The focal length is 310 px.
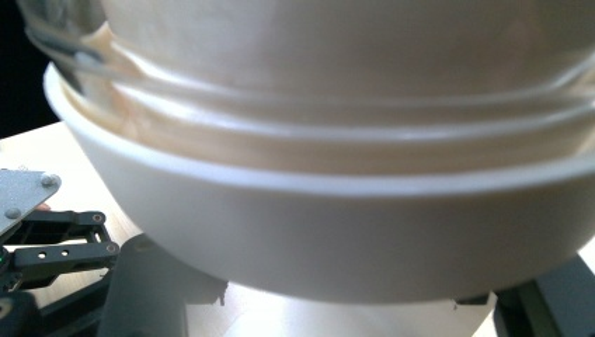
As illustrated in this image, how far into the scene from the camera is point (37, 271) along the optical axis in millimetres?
163

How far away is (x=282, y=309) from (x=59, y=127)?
41.3 centimetres

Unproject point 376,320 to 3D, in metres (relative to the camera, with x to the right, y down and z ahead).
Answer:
(0.053, 0.101, 0.201)

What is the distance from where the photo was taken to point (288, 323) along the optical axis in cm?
20.0

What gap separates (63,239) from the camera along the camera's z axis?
0.617ft

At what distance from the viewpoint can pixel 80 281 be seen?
208mm

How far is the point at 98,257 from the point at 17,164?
0.267m

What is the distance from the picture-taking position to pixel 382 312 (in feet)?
0.673

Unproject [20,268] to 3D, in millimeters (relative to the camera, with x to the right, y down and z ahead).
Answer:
(-142, 52, 156)

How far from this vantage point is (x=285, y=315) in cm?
20.5

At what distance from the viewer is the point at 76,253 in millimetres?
177

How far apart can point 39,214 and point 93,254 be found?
37 millimetres

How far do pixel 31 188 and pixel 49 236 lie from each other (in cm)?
7.4

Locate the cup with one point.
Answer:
(337, 232)

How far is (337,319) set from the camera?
20.2 centimetres
